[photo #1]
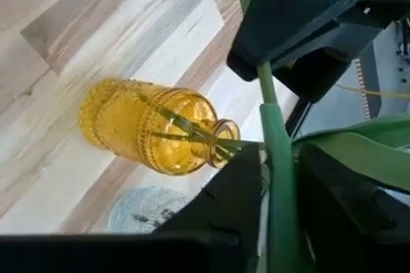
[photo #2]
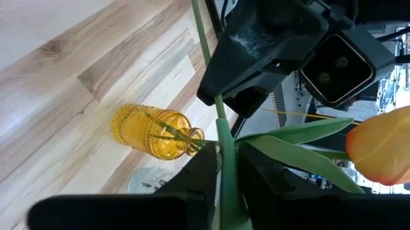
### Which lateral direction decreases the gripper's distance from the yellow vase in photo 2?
left

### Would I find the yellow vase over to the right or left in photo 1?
left

